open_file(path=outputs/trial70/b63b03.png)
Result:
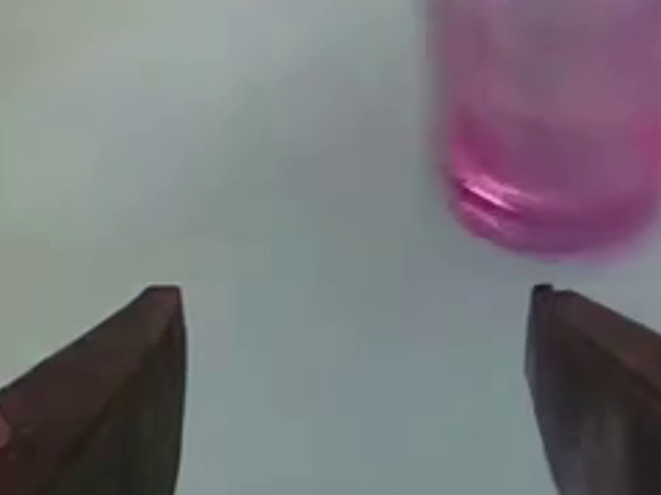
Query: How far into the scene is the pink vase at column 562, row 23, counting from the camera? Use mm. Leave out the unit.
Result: 186
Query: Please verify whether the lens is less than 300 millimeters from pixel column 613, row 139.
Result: Yes
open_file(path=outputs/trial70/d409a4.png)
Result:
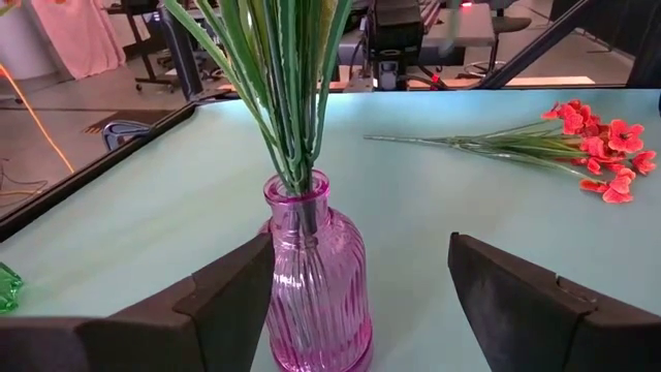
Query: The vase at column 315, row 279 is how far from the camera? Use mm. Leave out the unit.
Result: 155
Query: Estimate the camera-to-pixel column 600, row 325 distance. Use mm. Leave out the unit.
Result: 54
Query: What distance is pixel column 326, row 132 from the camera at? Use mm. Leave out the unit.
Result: 495
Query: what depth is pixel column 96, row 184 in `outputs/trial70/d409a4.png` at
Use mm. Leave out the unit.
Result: 423
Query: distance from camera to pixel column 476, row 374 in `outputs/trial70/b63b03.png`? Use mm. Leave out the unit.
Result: 224
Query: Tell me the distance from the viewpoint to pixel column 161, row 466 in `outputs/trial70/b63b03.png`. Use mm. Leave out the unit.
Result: 93
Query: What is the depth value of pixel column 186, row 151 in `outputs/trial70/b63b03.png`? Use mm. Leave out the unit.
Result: 286
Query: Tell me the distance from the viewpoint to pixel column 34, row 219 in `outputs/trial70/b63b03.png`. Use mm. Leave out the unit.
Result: 279
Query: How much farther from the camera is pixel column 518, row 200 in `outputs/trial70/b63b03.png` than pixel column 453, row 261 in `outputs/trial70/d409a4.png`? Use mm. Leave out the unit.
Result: 128
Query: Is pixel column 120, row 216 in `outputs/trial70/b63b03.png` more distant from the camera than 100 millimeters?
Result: Yes
